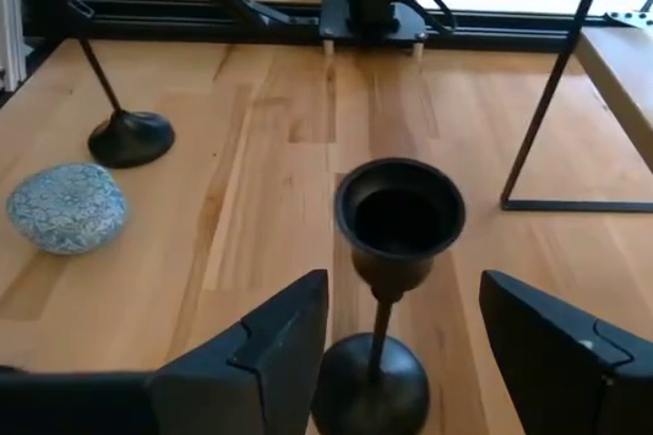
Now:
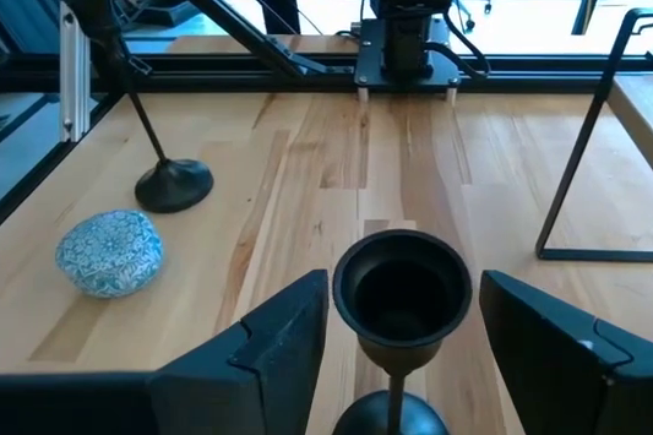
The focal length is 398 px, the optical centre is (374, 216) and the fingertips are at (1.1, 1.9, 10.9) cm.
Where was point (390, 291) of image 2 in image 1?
[381, 220]
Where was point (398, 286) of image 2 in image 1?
[389, 216]
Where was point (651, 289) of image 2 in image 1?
[603, 237]
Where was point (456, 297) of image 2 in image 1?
[447, 221]
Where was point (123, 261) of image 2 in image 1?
[84, 215]
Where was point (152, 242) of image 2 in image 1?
[114, 195]
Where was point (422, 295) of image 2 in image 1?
[412, 224]
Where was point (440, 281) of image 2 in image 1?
[434, 208]
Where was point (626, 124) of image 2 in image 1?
[592, 75]
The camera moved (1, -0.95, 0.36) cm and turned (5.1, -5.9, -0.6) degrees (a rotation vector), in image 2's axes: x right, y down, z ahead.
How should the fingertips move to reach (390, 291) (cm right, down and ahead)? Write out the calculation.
In image 1: (381, 220)
Lens distortion: small
Corrected for the turn = (381, 220) rotated by (-5.1, 5.9, 0.6) degrees = (422, 256)
Disparity in y = 256 − 291 = -35 px
Pixels from centre = 256 − 216 = 40 px
Depth = (focal length × move down − pixels from centre × move ahead) / disparity = (398 × (-0.95) − 40 × 0.36) / (-35) = (-378.1 − 14.4) / (-35) = -392.5 / (-35) = 11.2 cm
Right of the camera = (x − centre x) × depth / focal length = (390 − 374) × 11.2 / 398 = 0.5 cm
Down from the camera = (y − centre y) × depth / focal length = (291 − 216) × 11.2 / 398 = 2.1 cm
Offset = (right, down, depth) − fingertips = (0.5, 2.1, 11.2) − (1.1, 1.9, 10.9) = (-0.6, 0.2, 0.3) cm
If I closed now, would that point be between the fingertips? yes
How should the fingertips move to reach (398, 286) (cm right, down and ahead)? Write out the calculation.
In image 1: (389, 216)
Lens distortion: small
Corrected for the turn = (389, 216) rotated by (-5.1, 5.9, 0.6) degrees = (430, 252)
Disparity in y = 252 − 286 = -34 px
Pixels from centre = 252 − 216 = 36 px
Depth = (focal length × move down − pixels from centre × move ahead) / disparity = (398 × (-0.95) − 36 × 0.36) / (-34) = (-378.1 − 12.96) / (-34) = -391.06 / (-34) = 11.5 cm
Right of the camera = (x − centre x) × depth / focal length = (398 − 374) × 11.5 / 398 = 0.7 cm
Down from the camera = (y − centre y) × depth / focal length = (286 − 216) × 11.5 / 398 = 2.0 cm
Offset = (right, down, depth) − fingertips = (0.7, 2.0, 11.5) − (1.1, 1.9, 10.9) = (-0.4, 0.1, 0.6) cm
If I closed now, would that point be between the fingertips? yes
